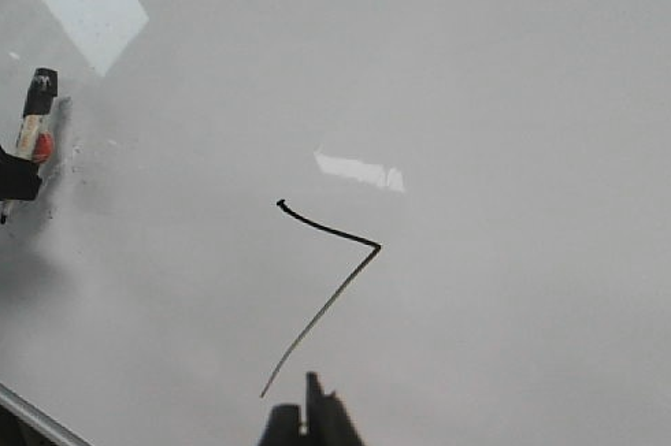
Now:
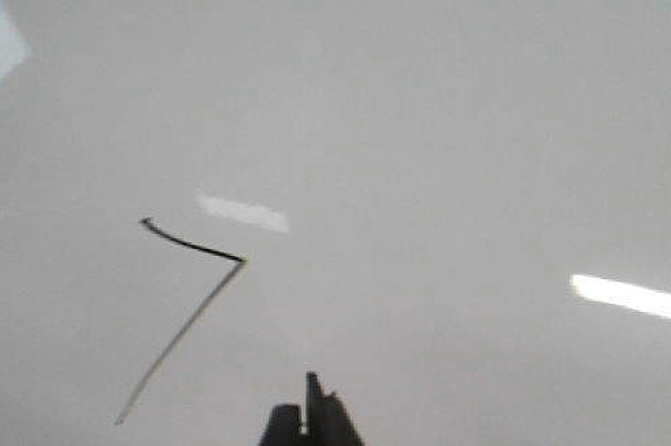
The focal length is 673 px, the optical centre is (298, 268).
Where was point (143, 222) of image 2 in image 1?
[278, 204]
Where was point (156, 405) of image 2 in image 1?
[291, 382]
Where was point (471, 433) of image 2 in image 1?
[621, 437]
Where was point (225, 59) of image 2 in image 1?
[364, 38]
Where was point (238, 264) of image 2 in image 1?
[375, 249]
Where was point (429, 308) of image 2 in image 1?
[578, 304]
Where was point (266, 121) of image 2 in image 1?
[406, 102]
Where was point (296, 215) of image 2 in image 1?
[435, 201]
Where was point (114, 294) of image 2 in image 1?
[251, 273]
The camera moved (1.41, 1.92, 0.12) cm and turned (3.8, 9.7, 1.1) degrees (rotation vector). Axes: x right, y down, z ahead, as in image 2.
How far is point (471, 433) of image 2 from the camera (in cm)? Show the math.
Match in image 1: (621, 437)
Lens distortion: small
Without the rotation = (621, 437) rotated by (-3.8, -9.7, -1.1) degrees = (498, 468)
Parallax in y = 468 − 433 = 35 px
Pixels from centre = 468 − 268 = 200 px
Depth = (focal length × move down − pixels from centre × move ahead) / parallax = (673 × 1.92 − 200 × 0.12) / 35 = (1292.16 − 24) / 35 = 1268.16 / 35 = 36.2 cm
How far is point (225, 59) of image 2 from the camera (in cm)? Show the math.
Match in image 1: (364, 38)
Lens distortion: small
Without the rotation = (364, 38) rotated by (-3.8, -9.7, -1.1) degrees = (246, 87)
Parallax in y = 87 − 59 = 28 px
Pixels from centre = 87 − 268 = -181 px
Depth = (focal length × move down − pixels from centre × move ahead) / parallax = (673 × 1.92 − (-181) × 0.12) / 28 = (1292.16 − (-21.72)) / 28 = 1313.88 / 28 = 46.9 cm
